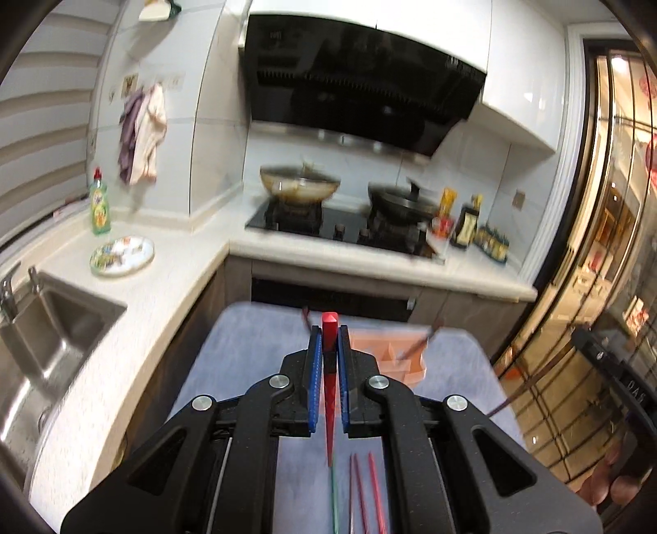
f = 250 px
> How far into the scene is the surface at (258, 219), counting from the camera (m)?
0.899 m
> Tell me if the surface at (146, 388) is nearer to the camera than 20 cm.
no
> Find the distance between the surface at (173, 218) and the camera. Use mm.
692 mm
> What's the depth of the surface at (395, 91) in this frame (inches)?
29.6 in
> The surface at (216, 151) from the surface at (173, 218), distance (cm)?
29.0 cm
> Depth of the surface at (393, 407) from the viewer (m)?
0.066 m
